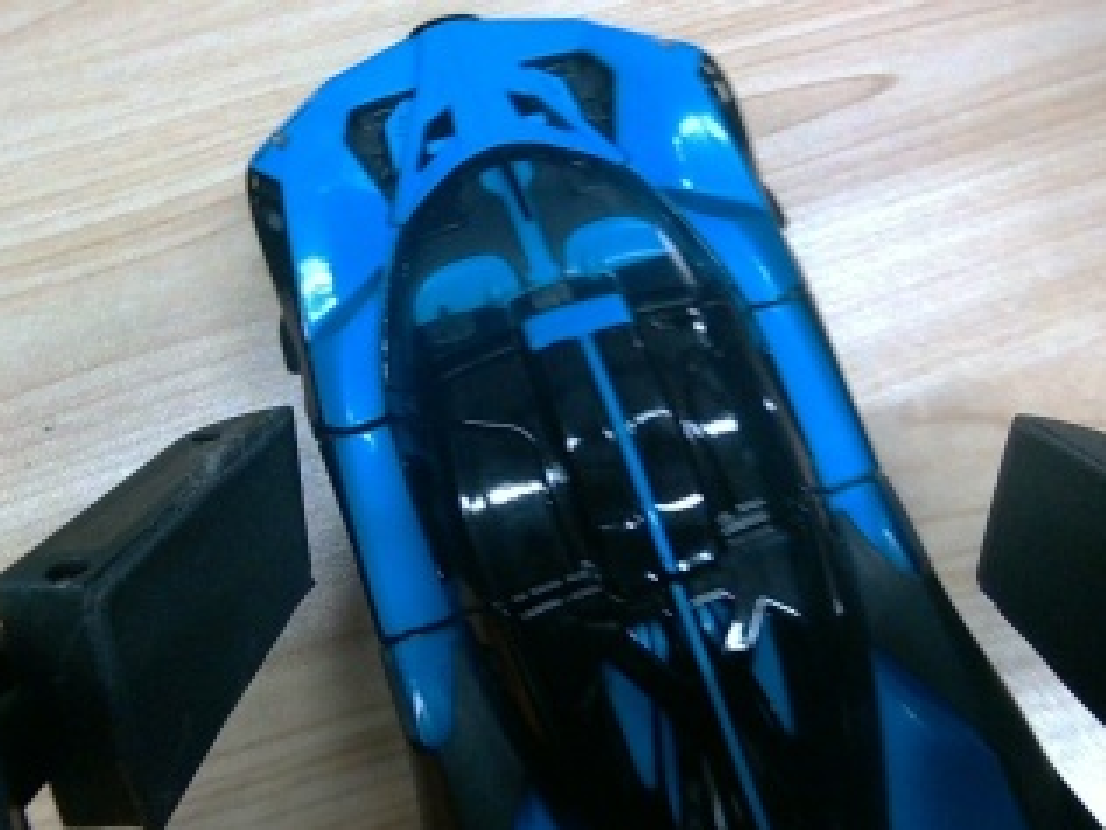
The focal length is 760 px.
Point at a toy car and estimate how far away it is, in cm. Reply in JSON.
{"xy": [684, 663], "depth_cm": 6.8}
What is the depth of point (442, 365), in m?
0.077
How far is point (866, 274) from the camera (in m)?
0.123
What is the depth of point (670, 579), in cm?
6.9
